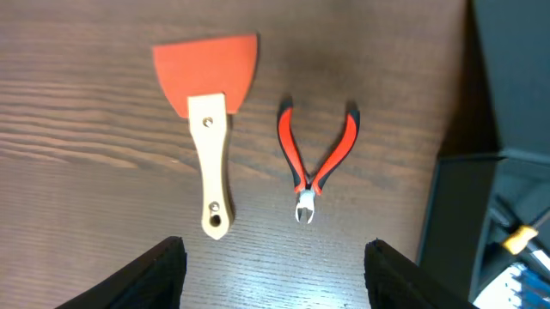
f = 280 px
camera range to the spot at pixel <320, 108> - 10.2 inches
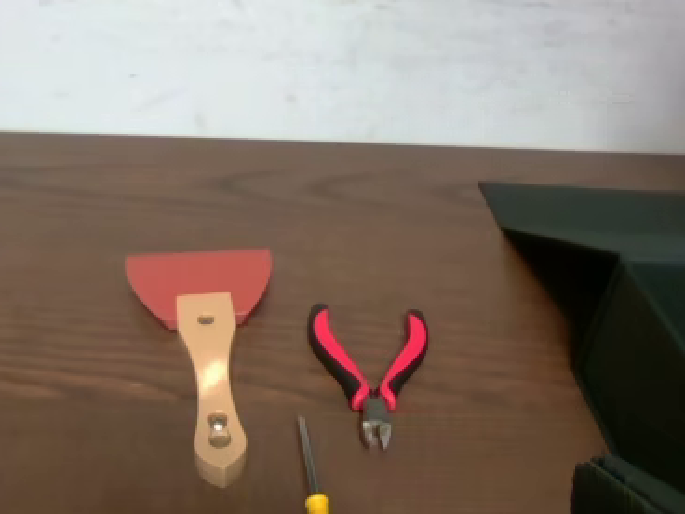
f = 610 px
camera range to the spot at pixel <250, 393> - 12.9 inches
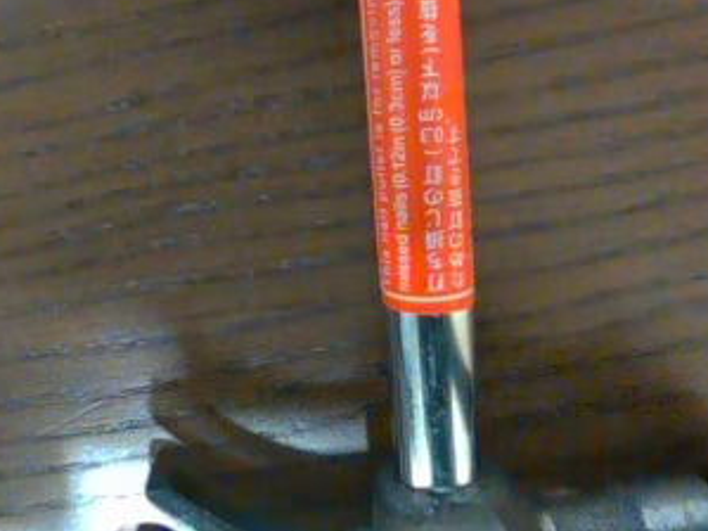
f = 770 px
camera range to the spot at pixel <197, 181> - 3.4 inches
